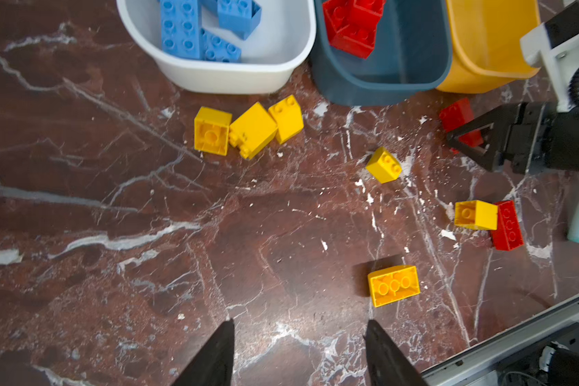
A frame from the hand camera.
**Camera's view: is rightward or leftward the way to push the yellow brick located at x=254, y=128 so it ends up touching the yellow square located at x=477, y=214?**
Rightward

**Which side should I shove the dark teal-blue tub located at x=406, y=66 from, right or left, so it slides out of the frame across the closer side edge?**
Left

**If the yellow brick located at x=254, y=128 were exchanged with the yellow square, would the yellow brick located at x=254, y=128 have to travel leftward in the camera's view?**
No

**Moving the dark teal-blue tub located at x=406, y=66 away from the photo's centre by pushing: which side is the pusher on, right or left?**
Left

